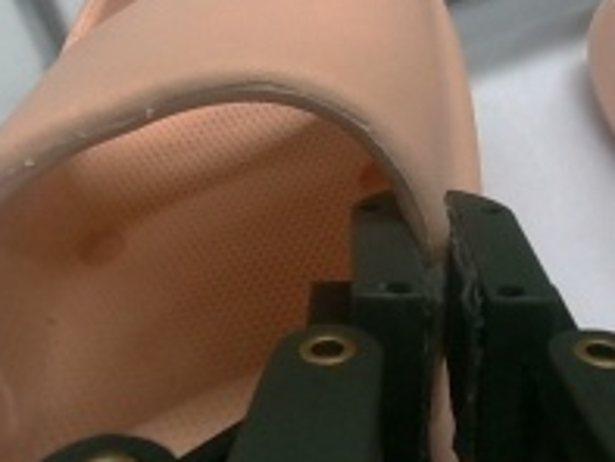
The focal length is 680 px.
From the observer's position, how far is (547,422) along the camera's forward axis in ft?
0.243

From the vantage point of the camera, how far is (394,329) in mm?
82

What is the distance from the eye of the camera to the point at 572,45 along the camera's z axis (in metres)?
0.251

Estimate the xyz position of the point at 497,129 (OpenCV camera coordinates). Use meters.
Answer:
(0.066, -0.035, 0.228)

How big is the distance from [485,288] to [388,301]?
1.2 cm

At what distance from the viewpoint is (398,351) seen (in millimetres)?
82

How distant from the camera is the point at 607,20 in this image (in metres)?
0.213

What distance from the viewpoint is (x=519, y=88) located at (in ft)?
0.783

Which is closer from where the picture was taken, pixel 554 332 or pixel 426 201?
pixel 554 332

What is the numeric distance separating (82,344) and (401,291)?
0.086 metres

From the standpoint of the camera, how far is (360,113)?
0.096 m

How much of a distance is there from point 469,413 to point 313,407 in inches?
1.02

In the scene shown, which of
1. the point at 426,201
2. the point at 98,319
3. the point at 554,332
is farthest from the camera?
the point at 98,319

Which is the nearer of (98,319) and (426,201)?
(426,201)

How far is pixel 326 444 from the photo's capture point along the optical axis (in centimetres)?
6.2

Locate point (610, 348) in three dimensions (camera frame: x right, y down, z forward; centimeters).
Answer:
(3.4, 1.3, 7.3)

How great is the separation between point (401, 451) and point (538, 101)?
0.183 meters

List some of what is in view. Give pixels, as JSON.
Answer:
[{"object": "peach rubber slide sandal", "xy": [188, 204]}]
